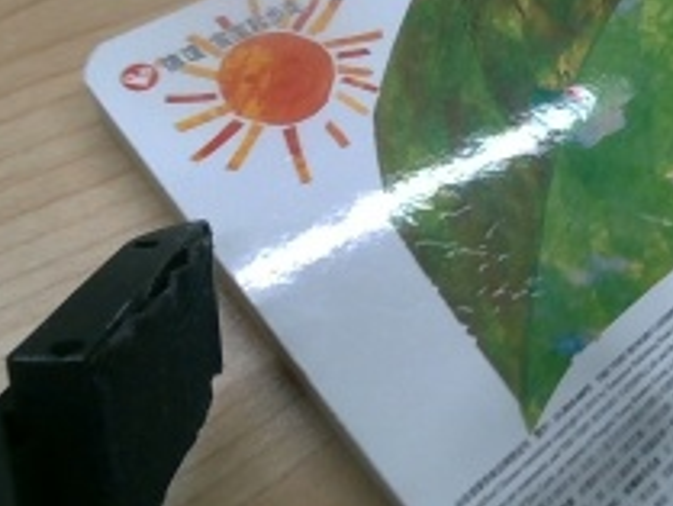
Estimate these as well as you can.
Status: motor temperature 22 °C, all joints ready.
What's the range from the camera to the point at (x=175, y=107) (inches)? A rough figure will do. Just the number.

5

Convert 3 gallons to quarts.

12 quarts

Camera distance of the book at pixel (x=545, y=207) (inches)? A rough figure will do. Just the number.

4

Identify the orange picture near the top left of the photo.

It is a painted sun with red and yellow rays.

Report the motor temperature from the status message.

22 °C

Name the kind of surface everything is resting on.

A light wooden surface

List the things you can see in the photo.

A glossy illustrated book and a black gripper finger are in view on a wooden surface.

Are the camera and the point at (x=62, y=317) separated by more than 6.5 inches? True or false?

False

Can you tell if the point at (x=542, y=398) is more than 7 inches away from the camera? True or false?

False

